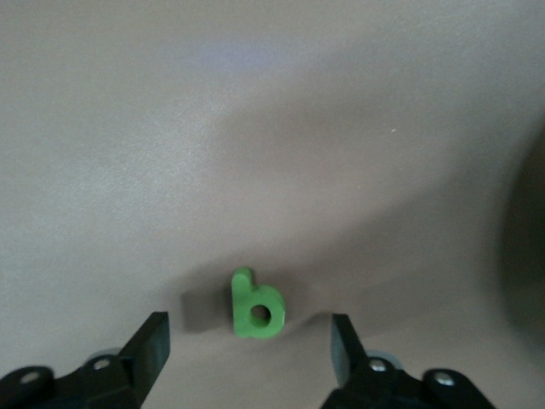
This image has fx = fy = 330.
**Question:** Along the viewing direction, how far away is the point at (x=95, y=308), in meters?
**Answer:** Around 0.166 m.

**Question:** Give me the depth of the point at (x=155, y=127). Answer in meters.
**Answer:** Around 0.145 m.

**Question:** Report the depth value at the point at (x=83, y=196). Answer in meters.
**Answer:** Around 0.154 m.

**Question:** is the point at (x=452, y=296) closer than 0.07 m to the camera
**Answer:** No.

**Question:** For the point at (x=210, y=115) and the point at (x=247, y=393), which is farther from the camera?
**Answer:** The point at (x=247, y=393).

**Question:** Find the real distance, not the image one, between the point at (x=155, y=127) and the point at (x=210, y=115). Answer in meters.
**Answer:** Around 0.026 m.

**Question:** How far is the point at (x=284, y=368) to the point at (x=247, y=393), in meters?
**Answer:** Around 0.025 m.

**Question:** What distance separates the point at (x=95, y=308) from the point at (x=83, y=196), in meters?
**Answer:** Around 0.057 m.

